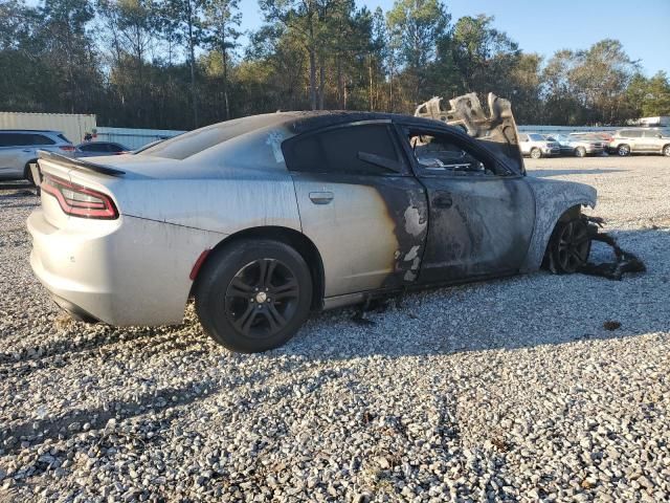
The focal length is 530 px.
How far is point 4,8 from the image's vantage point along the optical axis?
39625 millimetres

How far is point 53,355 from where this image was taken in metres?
3.26

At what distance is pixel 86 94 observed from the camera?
136ft

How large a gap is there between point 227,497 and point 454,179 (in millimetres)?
2929

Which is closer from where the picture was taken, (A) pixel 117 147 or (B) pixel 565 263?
(B) pixel 565 263

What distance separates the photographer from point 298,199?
335 centimetres

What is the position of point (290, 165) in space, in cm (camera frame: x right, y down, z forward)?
(-29, -56, 344)

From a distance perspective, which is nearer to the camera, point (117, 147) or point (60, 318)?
point (60, 318)

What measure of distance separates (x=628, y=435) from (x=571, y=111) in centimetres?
6847

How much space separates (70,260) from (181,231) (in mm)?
628

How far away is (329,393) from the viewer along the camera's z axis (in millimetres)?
2822

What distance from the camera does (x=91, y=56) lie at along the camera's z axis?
42688 mm

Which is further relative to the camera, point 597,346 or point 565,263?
point 565,263

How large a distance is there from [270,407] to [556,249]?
3493mm

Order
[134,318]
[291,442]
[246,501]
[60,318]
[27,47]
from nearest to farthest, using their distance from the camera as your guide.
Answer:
1. [246,501]
2. [291,442]
3. [134,318]
4. [60,318]
5. [27,47]

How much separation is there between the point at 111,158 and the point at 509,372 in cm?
287

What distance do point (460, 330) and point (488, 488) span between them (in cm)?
173

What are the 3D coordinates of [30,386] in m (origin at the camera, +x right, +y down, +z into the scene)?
(-1.65, 0.73, 2.86)

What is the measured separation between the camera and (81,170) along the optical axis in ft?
9.79

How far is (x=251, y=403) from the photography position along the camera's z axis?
8.89 ft

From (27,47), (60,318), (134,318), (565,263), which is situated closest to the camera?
(134,318)

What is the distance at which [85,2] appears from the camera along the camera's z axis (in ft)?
140

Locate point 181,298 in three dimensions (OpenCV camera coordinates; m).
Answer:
(-0.89, 0.27, 3.06)
